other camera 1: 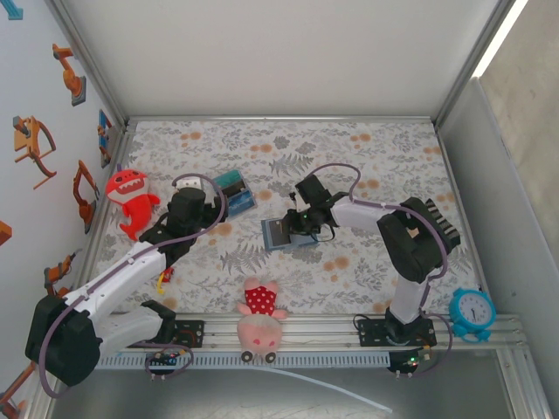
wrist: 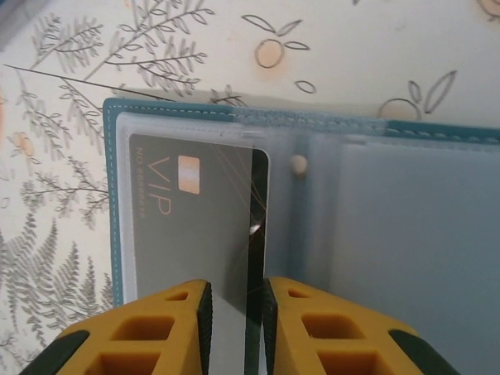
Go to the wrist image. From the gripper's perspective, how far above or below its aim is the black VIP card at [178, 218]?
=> up 0.7 centimetres
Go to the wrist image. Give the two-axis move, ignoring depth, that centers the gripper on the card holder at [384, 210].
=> right 3.7 centimetres and up 2.7 centimetres
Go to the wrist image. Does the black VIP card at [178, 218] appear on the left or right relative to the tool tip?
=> left
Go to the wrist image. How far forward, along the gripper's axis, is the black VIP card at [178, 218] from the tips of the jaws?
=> 2.9 centimetres
